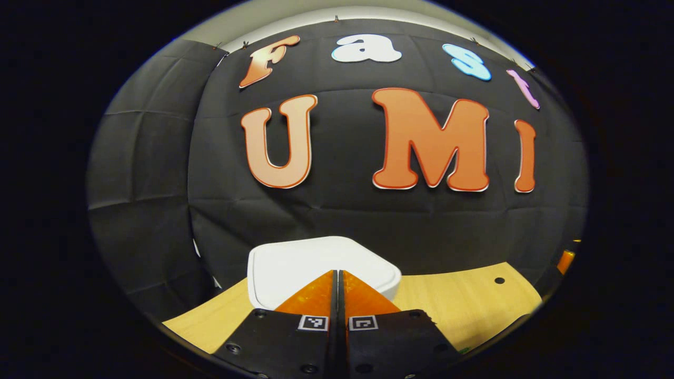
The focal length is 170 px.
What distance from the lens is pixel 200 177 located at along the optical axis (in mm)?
544

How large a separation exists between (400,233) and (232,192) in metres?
0.63

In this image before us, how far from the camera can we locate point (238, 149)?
1.779 feet

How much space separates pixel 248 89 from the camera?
19.00 inches

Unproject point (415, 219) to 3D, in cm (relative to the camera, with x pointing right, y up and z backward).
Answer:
(23.6, -8.9, -46.0)

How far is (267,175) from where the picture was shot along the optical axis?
526 mm

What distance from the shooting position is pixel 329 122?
44.4 cm

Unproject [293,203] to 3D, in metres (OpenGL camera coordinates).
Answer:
(-0.143, -0.037, -0.542)

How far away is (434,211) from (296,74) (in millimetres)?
684

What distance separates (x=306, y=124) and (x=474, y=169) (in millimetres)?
523

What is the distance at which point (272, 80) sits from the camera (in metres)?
0.46

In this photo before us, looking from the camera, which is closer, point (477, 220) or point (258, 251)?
point (258, 251)

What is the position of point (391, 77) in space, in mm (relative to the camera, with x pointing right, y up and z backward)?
(166, 402, -375)

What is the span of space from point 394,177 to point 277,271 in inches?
14.74

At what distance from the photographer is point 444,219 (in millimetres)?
439

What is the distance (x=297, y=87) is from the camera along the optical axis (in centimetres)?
44.3

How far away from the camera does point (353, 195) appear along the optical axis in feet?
1.57

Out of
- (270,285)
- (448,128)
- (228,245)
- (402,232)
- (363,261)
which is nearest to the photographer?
(270,285)

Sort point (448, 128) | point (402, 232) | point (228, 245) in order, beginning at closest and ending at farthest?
point (448, 128) < point (402, 232) < point (228, 245)

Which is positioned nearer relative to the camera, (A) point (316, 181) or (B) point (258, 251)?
(B) point (258, 251)

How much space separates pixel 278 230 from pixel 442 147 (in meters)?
0.63

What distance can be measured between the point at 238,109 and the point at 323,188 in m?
0.50
